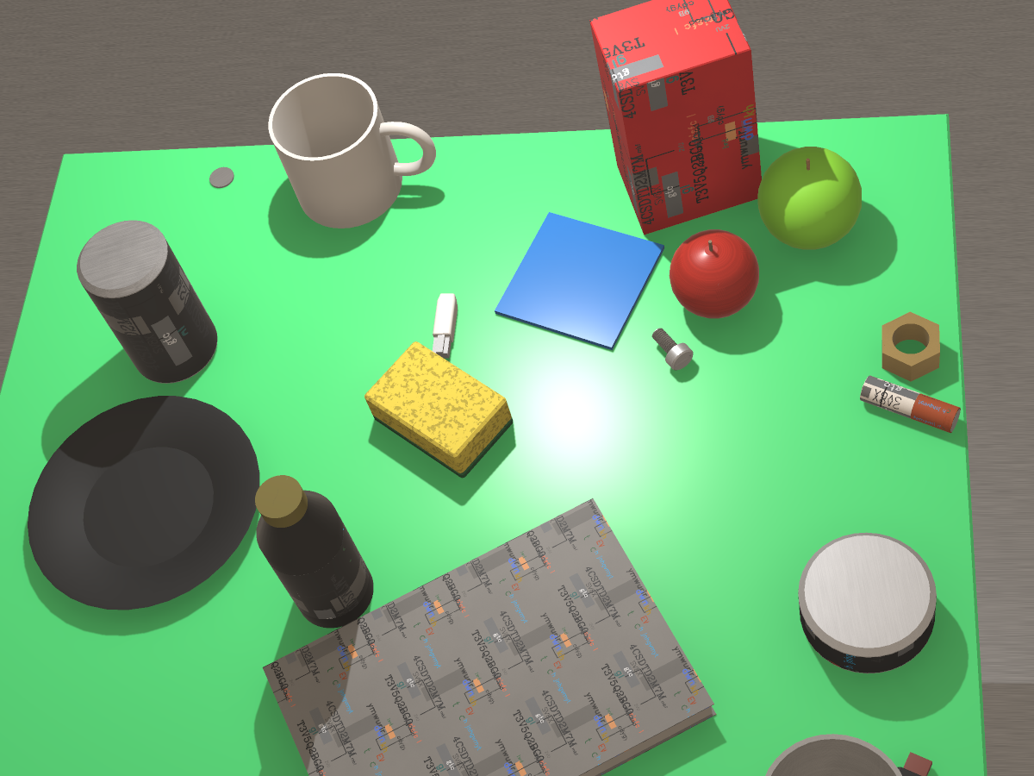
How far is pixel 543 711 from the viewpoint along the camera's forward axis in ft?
3.683

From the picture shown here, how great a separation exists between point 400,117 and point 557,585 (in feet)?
4.995

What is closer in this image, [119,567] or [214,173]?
[119,567]

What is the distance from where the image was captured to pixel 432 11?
268.4 centimetres

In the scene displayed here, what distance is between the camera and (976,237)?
2311 millimetres

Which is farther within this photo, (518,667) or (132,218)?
(132,218)

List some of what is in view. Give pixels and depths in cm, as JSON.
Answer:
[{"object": "plug", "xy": [445, 324], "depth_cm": 129.7}, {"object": "tile", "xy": [580, 280], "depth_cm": 130.8}]

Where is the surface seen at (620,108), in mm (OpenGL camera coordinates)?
(70, 189, -1204)

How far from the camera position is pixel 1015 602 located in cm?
204.4

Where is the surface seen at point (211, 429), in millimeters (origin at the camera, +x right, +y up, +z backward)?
(-221, -30, -1285)

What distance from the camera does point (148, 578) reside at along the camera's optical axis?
1231mm

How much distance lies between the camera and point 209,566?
48.16 inches

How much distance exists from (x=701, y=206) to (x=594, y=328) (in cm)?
12.5

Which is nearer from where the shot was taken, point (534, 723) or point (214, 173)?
point (534, 723)

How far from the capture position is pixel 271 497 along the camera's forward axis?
1.097m

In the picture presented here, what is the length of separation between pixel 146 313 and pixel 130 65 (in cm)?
158.4

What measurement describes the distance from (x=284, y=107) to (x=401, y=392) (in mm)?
257

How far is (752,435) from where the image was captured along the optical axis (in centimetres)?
122.2
